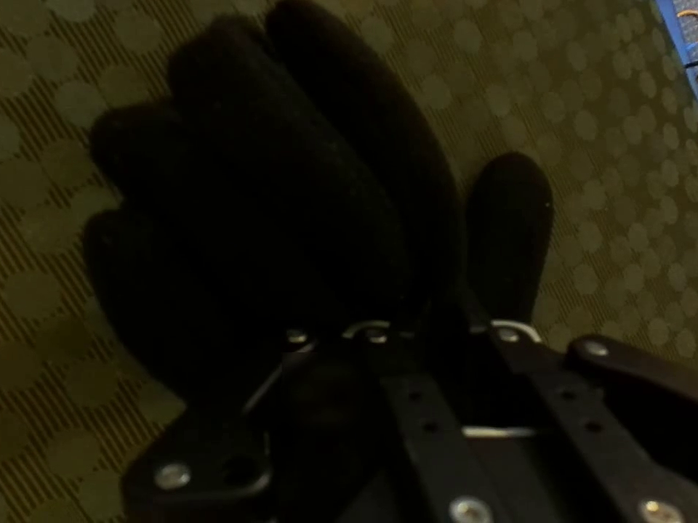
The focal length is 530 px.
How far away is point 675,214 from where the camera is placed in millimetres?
272

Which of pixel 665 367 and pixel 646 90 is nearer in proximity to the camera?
pixel 665 367

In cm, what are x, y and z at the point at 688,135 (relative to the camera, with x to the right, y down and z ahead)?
(18.0, -6.7, 28.5)

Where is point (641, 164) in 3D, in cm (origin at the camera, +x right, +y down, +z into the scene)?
(14.4, -4.8, 26.4)

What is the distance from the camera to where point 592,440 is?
8.5 centimetres

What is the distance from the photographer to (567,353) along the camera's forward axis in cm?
12.4

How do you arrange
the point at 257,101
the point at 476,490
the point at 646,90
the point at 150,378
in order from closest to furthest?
the point at 476,490
the point at 257,101
the point at 150,378
the point at 646,90

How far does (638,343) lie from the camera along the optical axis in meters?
0.256

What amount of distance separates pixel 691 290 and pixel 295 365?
244 mm

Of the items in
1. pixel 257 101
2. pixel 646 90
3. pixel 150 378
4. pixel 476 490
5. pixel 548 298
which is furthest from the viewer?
pixel 646 90

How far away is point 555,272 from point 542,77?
0.288 feet

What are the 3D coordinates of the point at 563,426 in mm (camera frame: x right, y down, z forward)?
(36, 28, 89)

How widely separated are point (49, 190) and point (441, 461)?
0.136 metres

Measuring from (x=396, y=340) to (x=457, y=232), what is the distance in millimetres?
46

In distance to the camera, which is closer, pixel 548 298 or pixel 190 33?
pixel 190 33

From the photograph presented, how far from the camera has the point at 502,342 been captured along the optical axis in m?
0.127

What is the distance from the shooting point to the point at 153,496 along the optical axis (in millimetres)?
79

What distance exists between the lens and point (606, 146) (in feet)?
0.836

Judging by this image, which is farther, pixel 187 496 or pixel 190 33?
pixel 190 33

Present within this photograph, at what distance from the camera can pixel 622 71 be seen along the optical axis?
264 mm

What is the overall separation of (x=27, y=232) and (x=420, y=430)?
0.417 ft

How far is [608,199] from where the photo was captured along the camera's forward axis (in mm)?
253

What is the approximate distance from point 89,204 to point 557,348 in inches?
7.60
